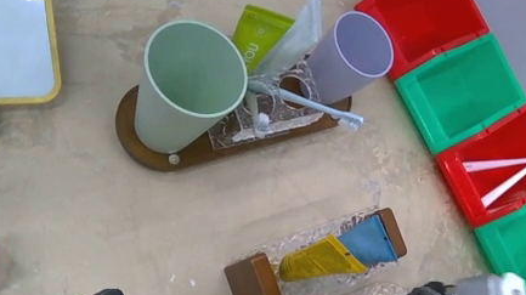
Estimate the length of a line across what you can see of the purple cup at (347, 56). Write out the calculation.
Real size ≈ 6.9 cm
Opposite edges: (331, 30), (364, 85)
Size in the image = sqrt((364 - 331)^2 + (85 - 30)^2) = 64 px
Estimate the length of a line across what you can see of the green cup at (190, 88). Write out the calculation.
Real size ≈ 8.4 cm
Opposite edges: (141, 80), (242, 97)
Size in the image = sqrt((242 - 141)^2 + (97 - 80)^2) = 102 px
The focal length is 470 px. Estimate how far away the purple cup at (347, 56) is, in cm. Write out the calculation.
Distance from the camera = focal length * real size / size in the image = 470 * 6.9 / 64 = 50.7 cm
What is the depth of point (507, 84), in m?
0.717
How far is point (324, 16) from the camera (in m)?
0.676
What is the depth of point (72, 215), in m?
0.464
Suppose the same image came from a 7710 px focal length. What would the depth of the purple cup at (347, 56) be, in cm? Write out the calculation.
Distance from the camera = focal length * real size / size in the image = 7710 * 6.9 / 64 = 831.2 cm
